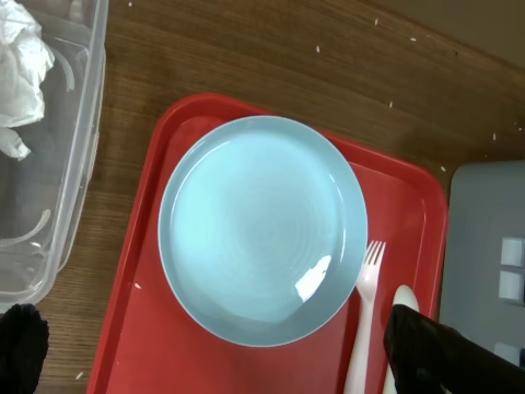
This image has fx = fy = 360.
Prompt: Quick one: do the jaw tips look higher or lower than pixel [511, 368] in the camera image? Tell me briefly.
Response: The jaw tips are higher in the camera image.

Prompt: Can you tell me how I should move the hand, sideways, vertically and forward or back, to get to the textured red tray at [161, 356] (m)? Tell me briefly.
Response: 0.042 meters to the left, 0.160 meters down and 0.123 meters forward.

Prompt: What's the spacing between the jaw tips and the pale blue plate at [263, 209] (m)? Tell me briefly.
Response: 0.214 meters in a straight line.

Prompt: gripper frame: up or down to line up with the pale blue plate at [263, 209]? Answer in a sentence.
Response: Move the gripper down.

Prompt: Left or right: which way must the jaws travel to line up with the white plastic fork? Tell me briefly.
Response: Confirmed: right.

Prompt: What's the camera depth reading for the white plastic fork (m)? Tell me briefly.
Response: Looks like 0.327 meters.

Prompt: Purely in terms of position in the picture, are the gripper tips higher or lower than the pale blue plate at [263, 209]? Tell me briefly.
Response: In the picture, the gripper tips appear lower than the pale blue plate at [263, 209].

